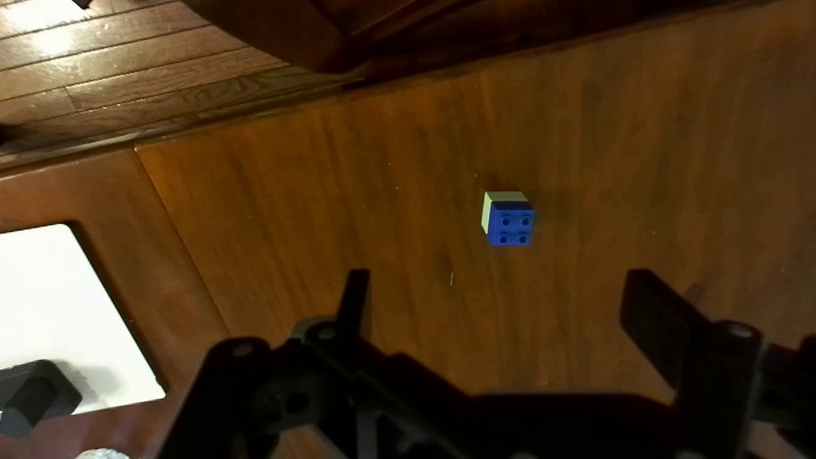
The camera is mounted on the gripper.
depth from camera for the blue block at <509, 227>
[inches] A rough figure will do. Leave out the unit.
15
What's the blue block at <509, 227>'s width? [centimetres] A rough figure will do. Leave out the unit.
5
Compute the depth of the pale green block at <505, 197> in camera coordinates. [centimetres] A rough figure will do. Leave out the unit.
40
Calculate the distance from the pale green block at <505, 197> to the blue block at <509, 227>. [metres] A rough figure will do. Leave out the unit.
0.03
